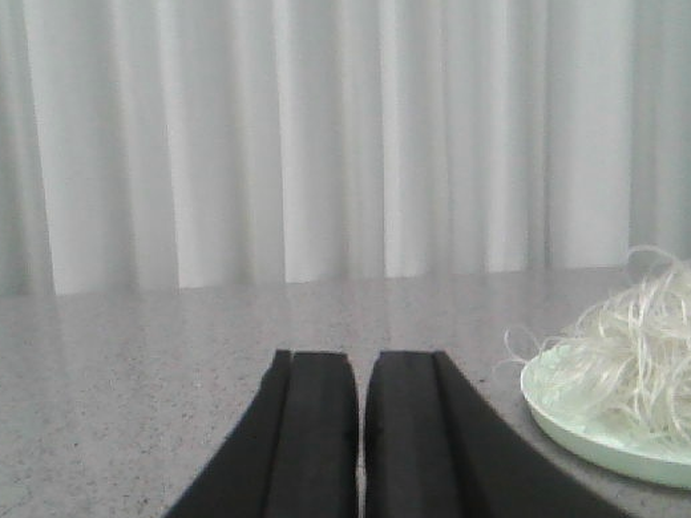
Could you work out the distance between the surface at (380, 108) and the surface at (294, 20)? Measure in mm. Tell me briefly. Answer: The Euclidean distance from the surface at (380, 108) to the surface at (294, 20) measures 142 mm.
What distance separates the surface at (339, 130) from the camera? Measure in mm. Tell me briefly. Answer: The range from the camera to the surface at (339, 130) is 805 mm.
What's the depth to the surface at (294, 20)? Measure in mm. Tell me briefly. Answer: In this image, the depth of the surface at (294, 20) is roughly 756 mm.
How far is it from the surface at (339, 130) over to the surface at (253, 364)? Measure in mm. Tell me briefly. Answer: As the crow flies, the surface at (339, 130) to the surface at (253, 364) is 365 mm.
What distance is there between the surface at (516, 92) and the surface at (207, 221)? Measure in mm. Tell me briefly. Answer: From the surface at (516, 92) to the surface at (207, 221) it is 409 mm.
